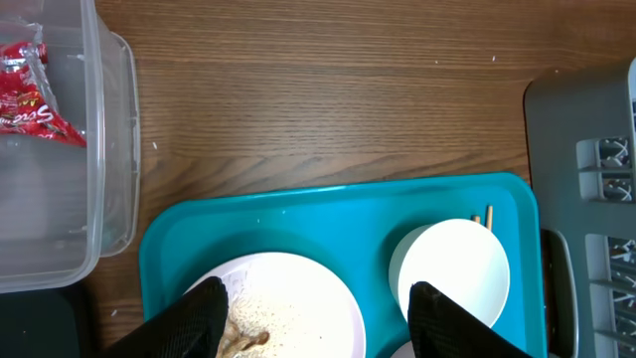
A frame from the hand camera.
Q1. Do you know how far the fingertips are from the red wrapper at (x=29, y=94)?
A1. about 0.26 m

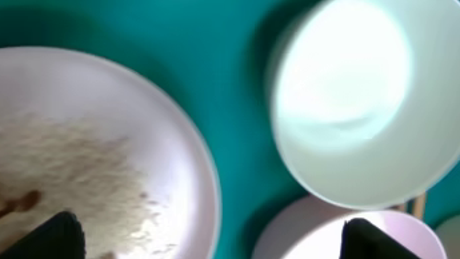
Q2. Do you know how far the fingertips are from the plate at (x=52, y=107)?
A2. about 0.15 m

